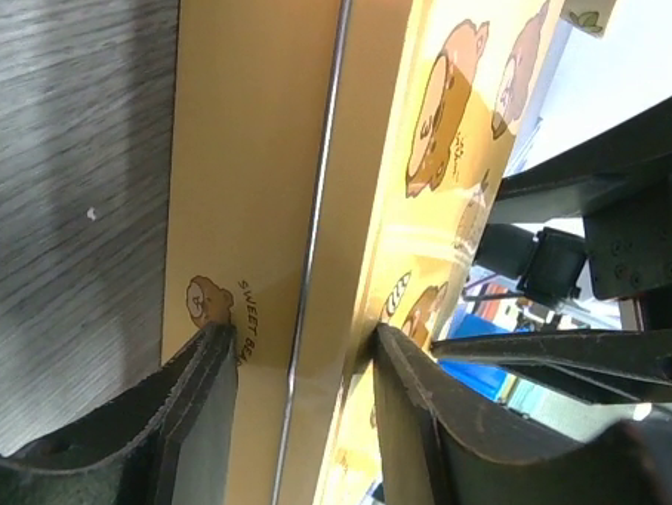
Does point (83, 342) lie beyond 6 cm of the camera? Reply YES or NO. YES
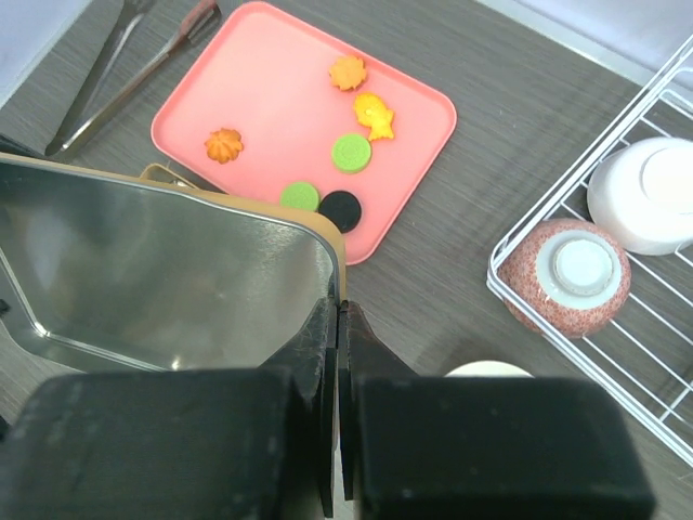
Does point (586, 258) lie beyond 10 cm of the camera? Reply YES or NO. YES
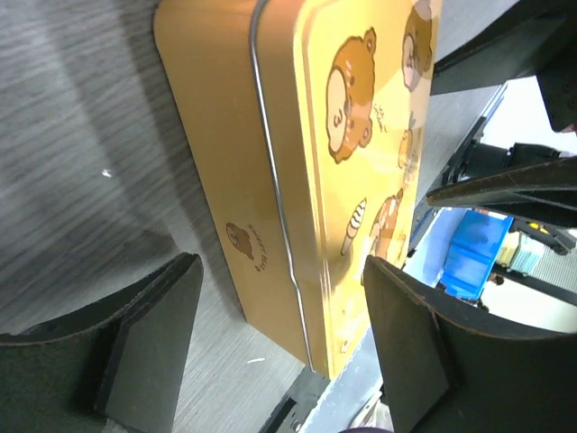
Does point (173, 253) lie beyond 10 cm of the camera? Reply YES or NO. YES
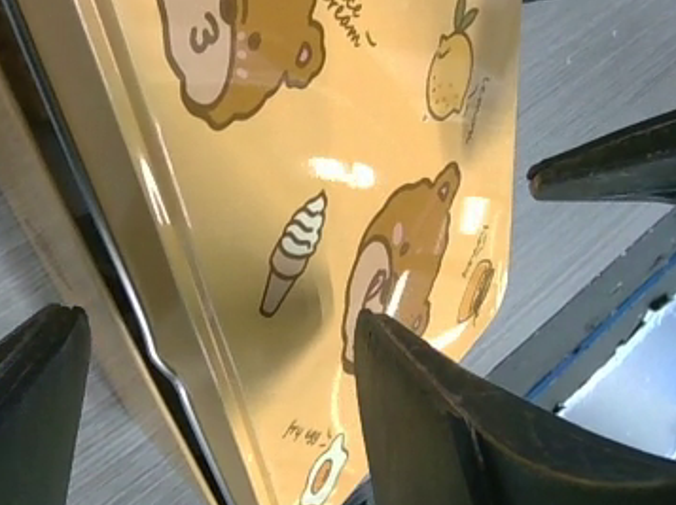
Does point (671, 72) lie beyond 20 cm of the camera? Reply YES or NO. YES
